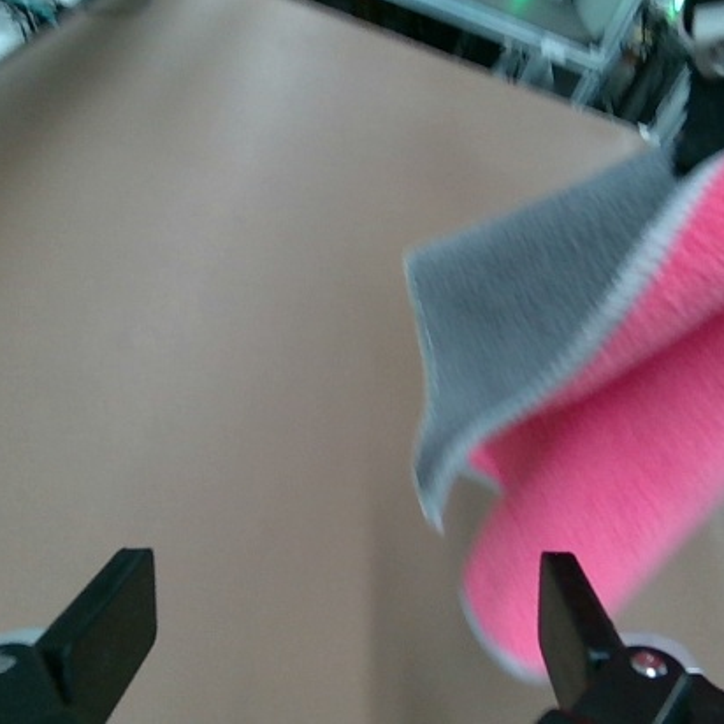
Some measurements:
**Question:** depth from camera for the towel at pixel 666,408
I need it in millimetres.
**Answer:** 251 millimetres

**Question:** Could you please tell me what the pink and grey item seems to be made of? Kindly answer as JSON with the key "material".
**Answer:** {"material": "soft fabric"}

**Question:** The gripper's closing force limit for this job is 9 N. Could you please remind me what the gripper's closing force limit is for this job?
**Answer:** The gripper's closing force limit for this job is 9 N.

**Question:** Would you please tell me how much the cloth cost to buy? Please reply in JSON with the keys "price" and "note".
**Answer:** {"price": null, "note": "I'm sorry, the price can't be told from the photo."}

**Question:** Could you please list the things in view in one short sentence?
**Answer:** I can see a pink and grey cloth, a plain tan surface, two black gripper fingers, and some blurry metal framing in the background.

